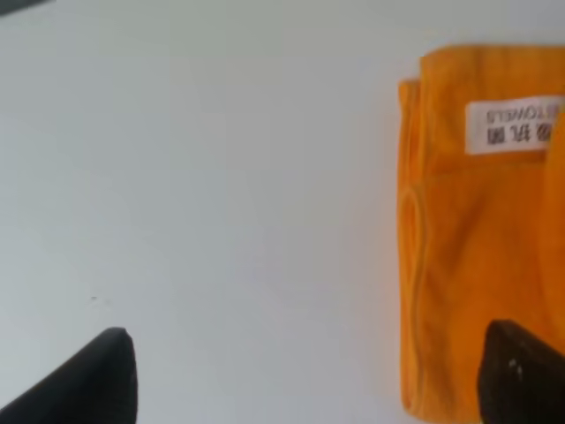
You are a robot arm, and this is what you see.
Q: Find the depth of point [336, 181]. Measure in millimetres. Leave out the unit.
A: 315
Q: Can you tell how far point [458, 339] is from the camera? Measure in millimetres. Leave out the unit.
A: 286
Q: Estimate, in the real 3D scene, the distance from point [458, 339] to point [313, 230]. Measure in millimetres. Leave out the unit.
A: 98
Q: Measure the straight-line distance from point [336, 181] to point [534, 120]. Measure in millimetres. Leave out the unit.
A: 112
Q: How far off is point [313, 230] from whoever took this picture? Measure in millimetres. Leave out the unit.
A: 314
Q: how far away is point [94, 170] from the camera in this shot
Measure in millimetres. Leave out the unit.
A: 316
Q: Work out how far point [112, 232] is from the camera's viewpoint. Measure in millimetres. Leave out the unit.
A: 313
